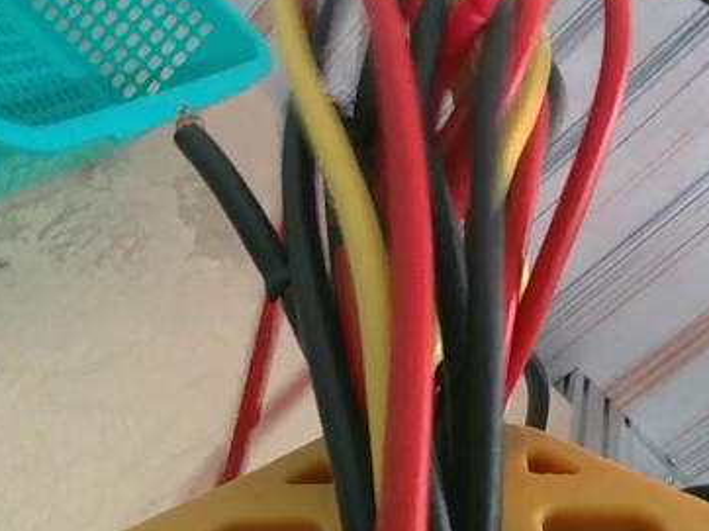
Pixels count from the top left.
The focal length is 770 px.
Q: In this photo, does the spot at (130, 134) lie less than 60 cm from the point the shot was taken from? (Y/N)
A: Y.
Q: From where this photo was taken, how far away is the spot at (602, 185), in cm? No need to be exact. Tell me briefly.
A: The range from the camera to the spot at (602, 185) is 71 cm.
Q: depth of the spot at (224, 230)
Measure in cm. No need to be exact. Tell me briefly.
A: The camera sees the spot at (224, 230) at a depth of 53 cm.
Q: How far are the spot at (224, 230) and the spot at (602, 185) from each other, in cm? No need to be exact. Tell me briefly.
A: distance from the spot at (224, 230) to the spot at (602, 185) is roughly 37 cm
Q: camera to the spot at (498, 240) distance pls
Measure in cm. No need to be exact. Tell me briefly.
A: The depth of the spot at (498, 240) is 7 cm.
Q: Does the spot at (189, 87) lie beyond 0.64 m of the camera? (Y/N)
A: N.
